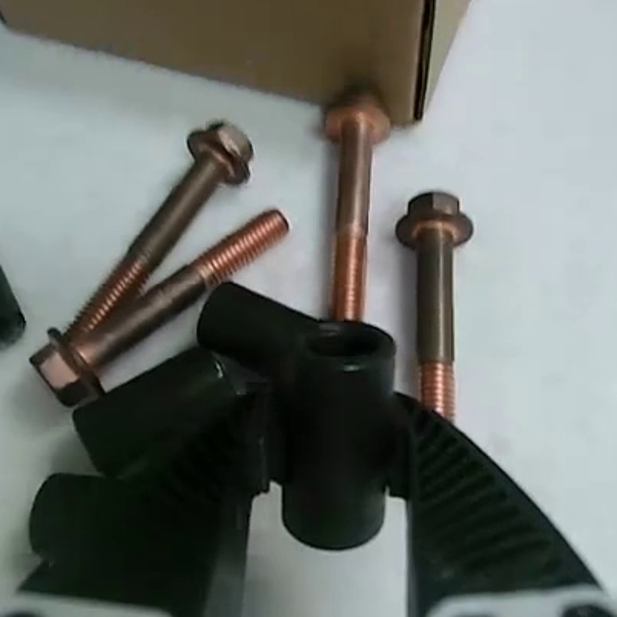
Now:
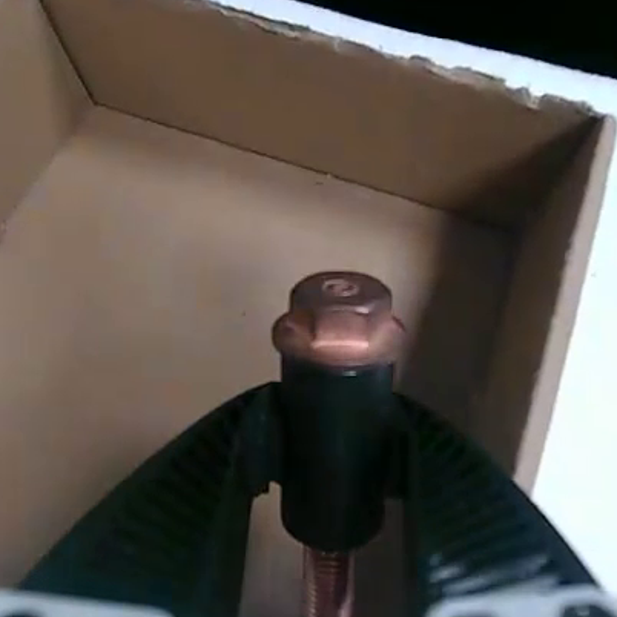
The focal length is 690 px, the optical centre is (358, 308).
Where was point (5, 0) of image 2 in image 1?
out of view
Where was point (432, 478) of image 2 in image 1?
on the gripper
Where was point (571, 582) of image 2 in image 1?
on the gripper
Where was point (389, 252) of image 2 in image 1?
out of view
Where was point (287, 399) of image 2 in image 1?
on the gripper
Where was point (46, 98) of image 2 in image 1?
out of view
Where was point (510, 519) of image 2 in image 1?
on the gripper
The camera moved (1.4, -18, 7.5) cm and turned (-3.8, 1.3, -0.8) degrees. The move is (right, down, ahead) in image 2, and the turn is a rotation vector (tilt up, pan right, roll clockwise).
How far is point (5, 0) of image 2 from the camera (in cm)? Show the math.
Same point in image 1: out of view, so can't triangulate
Depth ≈ 18.5 cm
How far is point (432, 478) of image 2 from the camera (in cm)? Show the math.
Same point in image 1: it moves with the camera, so can't triangulate
Depth ≈ 10.5 cm
